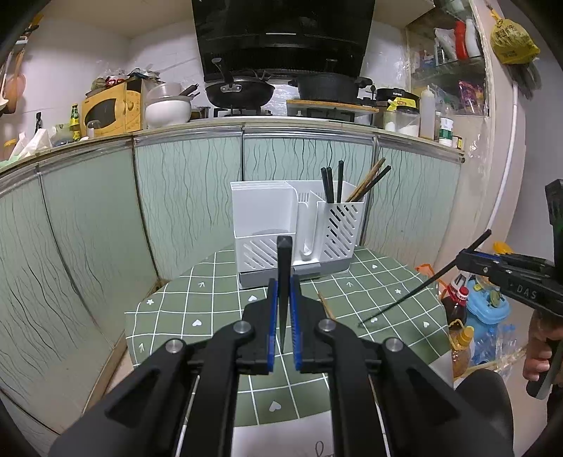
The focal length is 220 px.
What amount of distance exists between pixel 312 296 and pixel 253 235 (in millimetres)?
155

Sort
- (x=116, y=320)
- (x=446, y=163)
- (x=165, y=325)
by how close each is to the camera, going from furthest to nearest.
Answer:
(x=446, y=163), (x=116, y=320), (x=165, y=325)

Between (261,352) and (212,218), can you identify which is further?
(212,218)

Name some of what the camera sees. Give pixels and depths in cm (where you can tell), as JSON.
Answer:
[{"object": "white utensil holder", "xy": [296, 225], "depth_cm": 37.3}, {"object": "brown chopstick", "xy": [326, 306]}, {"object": "round table", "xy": [197, 309], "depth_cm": 33.6}, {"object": "black chopstick", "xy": [284, 281], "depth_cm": 11.1}]

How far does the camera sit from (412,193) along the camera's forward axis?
702 mm

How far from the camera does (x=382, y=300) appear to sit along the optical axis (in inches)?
14.59

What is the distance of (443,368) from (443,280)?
747 millimetres

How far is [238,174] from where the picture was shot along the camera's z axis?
71.0 centimetres

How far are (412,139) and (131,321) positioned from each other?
37.07 inches

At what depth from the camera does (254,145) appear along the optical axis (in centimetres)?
66.6

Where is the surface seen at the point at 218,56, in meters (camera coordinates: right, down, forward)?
(-0.341, -0.963, 0.853)

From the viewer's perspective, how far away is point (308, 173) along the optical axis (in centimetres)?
70.5

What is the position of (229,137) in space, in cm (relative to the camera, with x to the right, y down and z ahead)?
(-17.2, -31.6, 65.3)

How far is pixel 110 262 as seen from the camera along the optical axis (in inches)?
22.91

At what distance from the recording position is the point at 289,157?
683mm

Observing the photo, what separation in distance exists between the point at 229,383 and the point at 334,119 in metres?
1.068

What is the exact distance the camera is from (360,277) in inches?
17.32

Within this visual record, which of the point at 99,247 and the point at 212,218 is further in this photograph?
the point at 212,218
